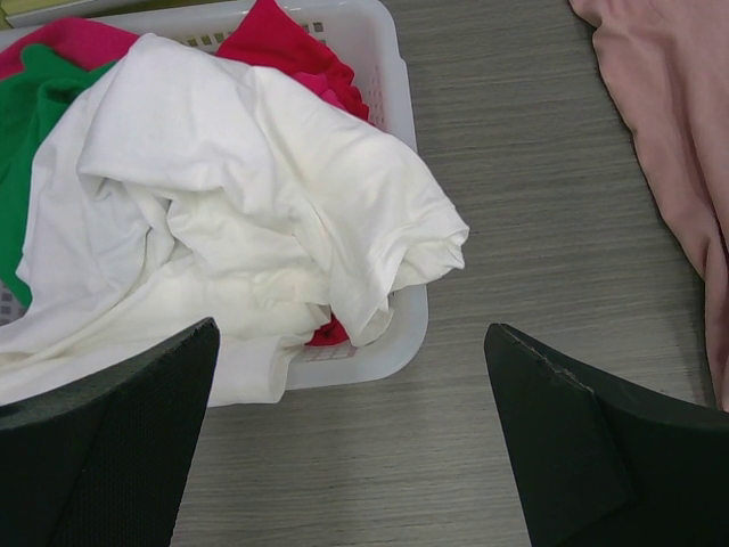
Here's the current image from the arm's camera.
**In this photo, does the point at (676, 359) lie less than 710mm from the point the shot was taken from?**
yes

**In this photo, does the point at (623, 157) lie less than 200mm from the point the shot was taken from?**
no

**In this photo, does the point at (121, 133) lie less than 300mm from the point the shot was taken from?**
yes

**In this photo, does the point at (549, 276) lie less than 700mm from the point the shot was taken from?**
yes

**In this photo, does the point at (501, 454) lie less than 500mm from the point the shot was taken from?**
yes

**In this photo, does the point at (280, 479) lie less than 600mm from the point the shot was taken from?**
yes

